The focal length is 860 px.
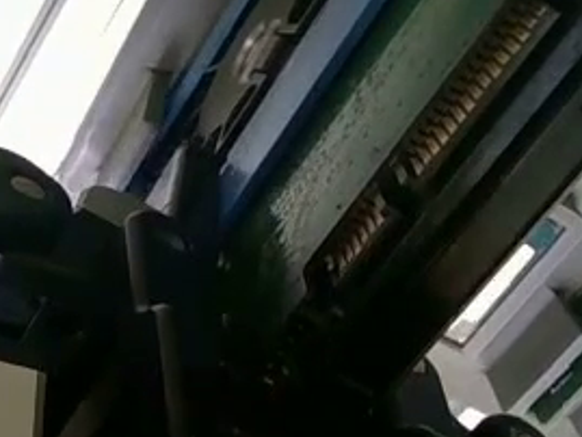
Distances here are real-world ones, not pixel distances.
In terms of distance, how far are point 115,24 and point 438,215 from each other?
0.150 m

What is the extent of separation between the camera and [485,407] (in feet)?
0.924

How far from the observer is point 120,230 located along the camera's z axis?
4.70 inches

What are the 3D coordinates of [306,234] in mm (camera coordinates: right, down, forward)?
(2, 2, 116)

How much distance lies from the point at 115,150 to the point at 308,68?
11.1 centimetres

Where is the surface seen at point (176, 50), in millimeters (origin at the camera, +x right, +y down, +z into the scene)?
(-31, -44, 227)

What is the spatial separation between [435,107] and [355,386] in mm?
37

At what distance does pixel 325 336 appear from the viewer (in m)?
0.109

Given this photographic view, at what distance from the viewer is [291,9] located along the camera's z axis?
6.68 inches

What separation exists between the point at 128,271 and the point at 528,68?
2.15 inches

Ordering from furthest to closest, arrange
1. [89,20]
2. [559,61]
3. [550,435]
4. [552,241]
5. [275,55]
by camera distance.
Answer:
[550,435] > [552,241] > [89,20] > [275,55] > [559,61]

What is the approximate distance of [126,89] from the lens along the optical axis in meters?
0.232

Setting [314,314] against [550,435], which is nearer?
[314,314]

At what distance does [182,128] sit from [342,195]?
10.1 cm

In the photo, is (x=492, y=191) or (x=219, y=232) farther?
(x=219, y=232)

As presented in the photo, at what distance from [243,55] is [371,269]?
0.088m

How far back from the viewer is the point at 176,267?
114 millimetres

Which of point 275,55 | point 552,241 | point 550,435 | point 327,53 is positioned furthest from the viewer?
point 550,435

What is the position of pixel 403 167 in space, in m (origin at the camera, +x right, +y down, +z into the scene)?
(0.013, -0.006, 0.106)

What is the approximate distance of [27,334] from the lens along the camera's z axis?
0.103 metres

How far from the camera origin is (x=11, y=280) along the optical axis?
0.099 metres

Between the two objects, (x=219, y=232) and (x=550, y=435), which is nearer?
(x=219, y=232)

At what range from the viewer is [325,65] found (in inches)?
5.14
